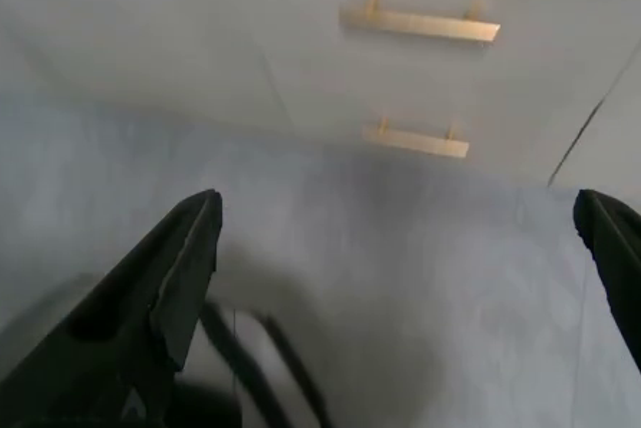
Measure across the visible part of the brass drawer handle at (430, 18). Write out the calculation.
Real size ≈ 14.2 cm
Endpoints: (343, 8), (500, 26)
Size in pixels = √((500 - 343)² + (26 - 8)²) = 158 px
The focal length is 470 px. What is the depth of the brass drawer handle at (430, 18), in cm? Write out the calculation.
Distance from the camera = focal length · real size / size in pixels = 470 · 14.2 / 158 = 42.2 cm
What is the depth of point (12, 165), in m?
0.934
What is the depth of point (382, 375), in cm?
73.5
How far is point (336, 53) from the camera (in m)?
0.493
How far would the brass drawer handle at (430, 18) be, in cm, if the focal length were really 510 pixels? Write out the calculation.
Distance from the camera = focal length · real size / size in pixels = 510 · 14.2 / 158 = 45.8 cm
